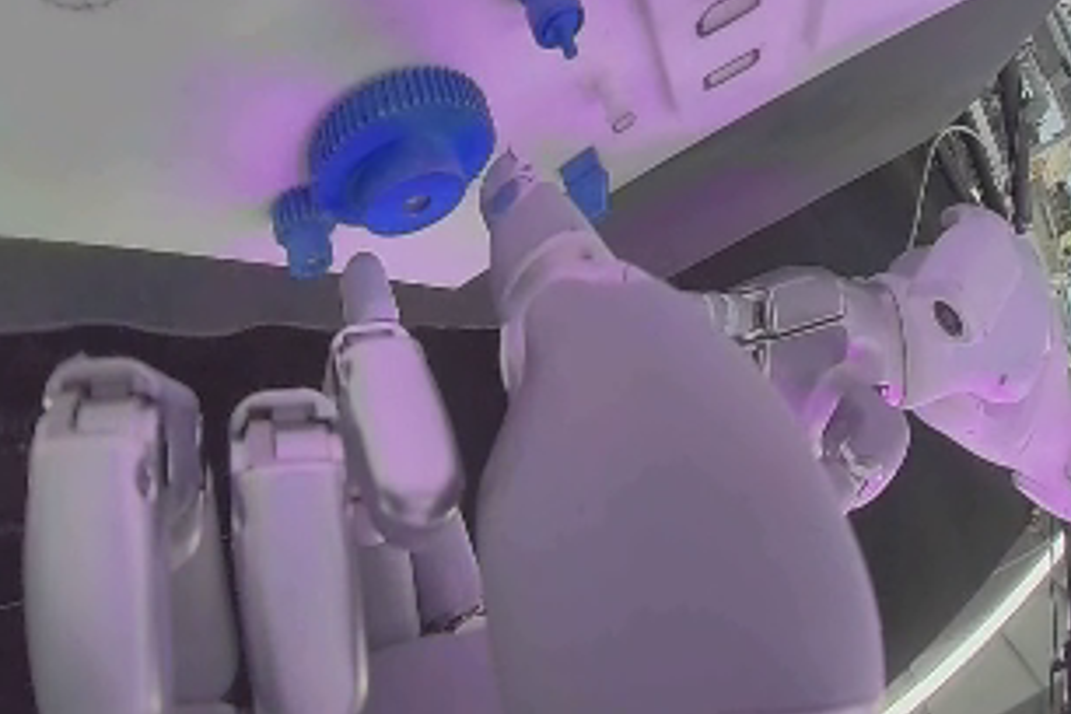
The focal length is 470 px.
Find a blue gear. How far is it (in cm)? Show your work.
Location: (393, 155)
Edges: (400, 71), (400, 232)
Apparent size = 232 - 71 = 161 px
True size: about 4.4 cm
Depth = focal length * true size / apparent size = 470 * 4.4 / 161 = 12.8 cm
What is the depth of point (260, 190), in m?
0.14
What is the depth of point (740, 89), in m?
0.18
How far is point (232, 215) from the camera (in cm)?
14.8
